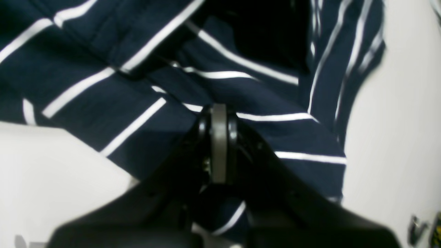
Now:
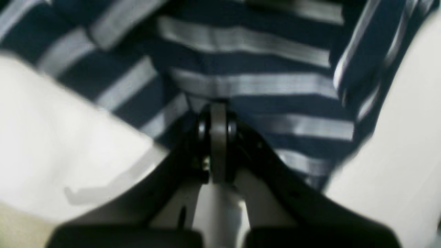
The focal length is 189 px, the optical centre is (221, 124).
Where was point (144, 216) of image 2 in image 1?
on the gripper
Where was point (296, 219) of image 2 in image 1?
on the gripper
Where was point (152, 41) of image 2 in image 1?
moved
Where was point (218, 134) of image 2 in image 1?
moved
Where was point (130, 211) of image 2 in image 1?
on the gripper
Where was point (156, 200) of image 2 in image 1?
on the gripper
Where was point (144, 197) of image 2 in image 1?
on the gripper
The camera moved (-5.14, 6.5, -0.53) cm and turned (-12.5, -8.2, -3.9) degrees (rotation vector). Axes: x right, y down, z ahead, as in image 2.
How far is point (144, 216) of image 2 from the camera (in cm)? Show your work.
Match in image 1: it moves with the camera, so can't triangulate
Depth by eye ≈ 4.8 cm
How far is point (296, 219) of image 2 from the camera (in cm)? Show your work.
Match in image 1: it moves with the camera, so can't triangulate
Depth by eye ≈ 5.0 cm
